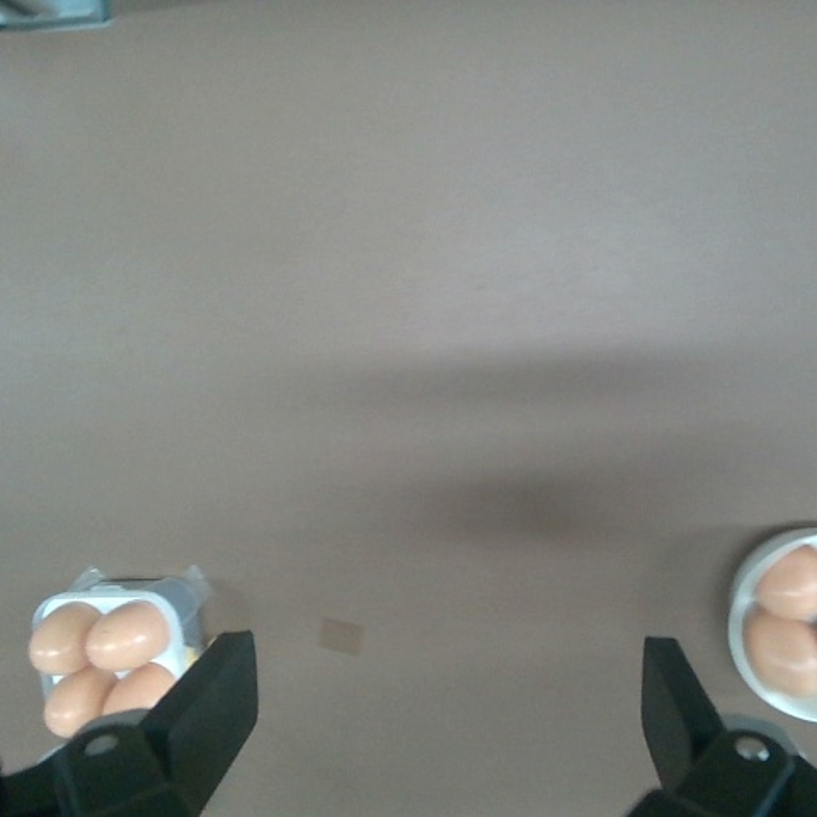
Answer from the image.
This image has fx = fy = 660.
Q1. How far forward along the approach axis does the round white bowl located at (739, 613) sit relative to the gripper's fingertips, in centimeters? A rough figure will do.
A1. About 22 centimeters along the axis.

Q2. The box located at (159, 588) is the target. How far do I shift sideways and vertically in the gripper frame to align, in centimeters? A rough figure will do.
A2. You'd move 22 centimeters left and 9 centimeters down.

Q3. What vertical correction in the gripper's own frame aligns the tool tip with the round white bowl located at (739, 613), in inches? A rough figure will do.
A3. It's 4 inches down in the gripper's frame.

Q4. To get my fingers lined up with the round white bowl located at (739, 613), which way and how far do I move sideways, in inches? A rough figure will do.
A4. About 6 inches right.

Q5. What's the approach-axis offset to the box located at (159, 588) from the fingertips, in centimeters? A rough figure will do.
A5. Around 28 centimeters forward.

